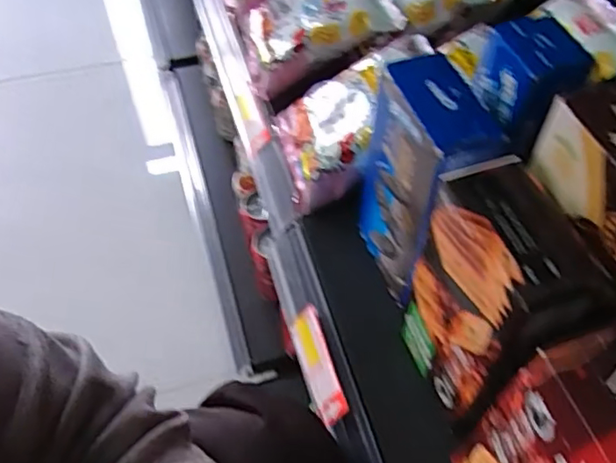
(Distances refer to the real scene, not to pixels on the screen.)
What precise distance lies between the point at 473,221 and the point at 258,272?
533 mm

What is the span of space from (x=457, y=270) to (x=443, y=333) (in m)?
0.067

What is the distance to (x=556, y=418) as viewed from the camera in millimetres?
265

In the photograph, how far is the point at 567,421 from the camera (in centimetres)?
25.9

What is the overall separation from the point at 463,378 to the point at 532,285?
11.3cm

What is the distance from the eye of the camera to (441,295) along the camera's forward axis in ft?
1.204

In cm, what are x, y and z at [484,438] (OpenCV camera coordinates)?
(10.6, 12.4, 34.9)

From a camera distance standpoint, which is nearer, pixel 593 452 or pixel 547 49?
pixel 593 452

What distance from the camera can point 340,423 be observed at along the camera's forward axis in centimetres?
44.1

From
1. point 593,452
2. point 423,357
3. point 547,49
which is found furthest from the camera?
point 423,357

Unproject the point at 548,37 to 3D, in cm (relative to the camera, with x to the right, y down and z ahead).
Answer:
(15.8, -12.7, 37.4)

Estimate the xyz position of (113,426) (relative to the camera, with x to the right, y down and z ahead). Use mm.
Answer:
(-104, 104, 318)

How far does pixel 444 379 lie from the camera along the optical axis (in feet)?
1.347

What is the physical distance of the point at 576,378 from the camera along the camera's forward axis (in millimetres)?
259

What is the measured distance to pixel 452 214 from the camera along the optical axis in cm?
32.5

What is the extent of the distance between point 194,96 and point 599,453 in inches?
40.22

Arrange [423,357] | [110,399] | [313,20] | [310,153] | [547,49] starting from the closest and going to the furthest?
[110,399]
[547,49]
[423,357]
[310,153]
[313,20]

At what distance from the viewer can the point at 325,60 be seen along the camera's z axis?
622 mm

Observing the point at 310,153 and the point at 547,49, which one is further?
the point at 310,153

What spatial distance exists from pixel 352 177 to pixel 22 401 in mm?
326

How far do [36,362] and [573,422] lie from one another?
0.855 ft

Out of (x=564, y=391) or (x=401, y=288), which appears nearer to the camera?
(x=564, y=391)

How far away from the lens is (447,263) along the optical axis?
343 millimetres
